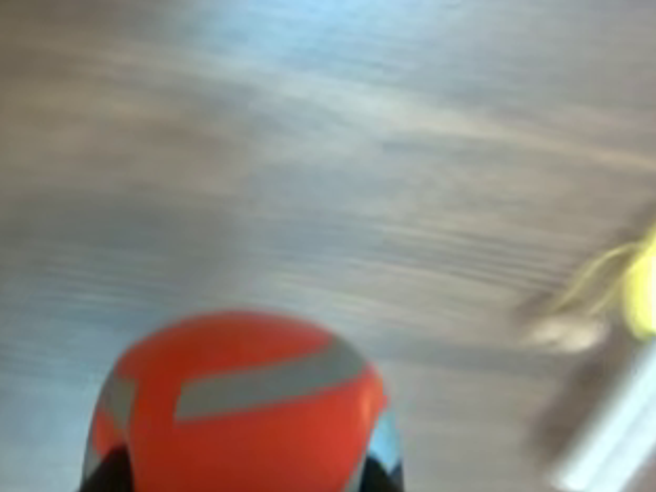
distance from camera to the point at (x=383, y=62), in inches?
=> 7 in
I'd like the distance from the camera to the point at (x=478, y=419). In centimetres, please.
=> 22 cm
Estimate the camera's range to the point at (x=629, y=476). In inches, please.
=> 10 in
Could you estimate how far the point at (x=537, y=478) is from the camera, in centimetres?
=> 24 cm
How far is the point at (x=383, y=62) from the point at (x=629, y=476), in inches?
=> 7 in
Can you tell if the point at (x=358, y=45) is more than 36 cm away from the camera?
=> no
